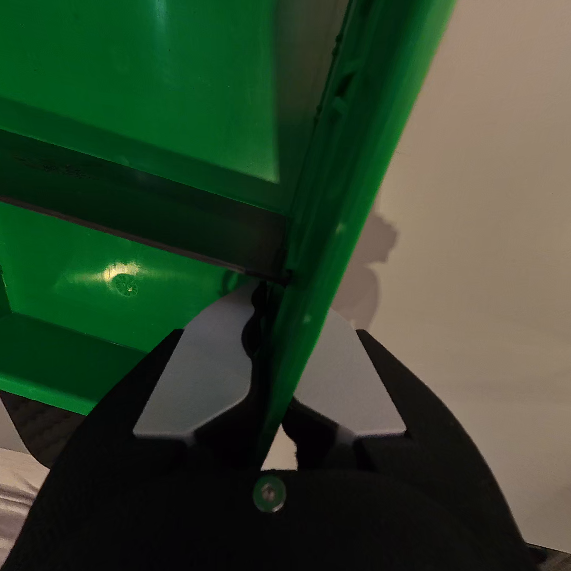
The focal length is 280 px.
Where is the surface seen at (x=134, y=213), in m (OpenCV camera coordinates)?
(-0.059, -0.028, 0.108)

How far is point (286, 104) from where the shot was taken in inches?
4.88

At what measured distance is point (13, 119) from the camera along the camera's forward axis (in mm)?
137

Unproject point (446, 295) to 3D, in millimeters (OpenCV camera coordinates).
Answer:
(91, 6, 162)

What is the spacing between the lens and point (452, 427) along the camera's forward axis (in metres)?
0.065

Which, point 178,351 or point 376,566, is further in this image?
point 178,351

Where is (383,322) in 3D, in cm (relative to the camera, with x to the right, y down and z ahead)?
(6.1, 2.4, 17.4)

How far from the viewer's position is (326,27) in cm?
11.2

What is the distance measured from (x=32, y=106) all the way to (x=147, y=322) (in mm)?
127

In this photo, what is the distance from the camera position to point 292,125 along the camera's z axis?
0.127 metres

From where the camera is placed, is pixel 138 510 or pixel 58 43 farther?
pixel 58 43

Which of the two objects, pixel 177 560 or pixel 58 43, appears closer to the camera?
pixel 177 560

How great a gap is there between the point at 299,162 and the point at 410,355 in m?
0.138

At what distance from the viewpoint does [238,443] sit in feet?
0.235

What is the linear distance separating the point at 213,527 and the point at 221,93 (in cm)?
14.9

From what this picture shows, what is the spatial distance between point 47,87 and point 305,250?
15.1 cm

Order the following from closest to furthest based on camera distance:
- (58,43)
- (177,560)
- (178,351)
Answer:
(177,560), (178,351), (58,43)

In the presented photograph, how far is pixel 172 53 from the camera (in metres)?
0.120

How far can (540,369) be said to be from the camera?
177 mm

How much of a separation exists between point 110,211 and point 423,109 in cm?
13.7

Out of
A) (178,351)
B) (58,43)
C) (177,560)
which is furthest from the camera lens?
(58,43)

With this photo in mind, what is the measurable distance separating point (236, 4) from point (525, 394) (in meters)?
0.264

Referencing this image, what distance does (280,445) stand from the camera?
0.238 metres
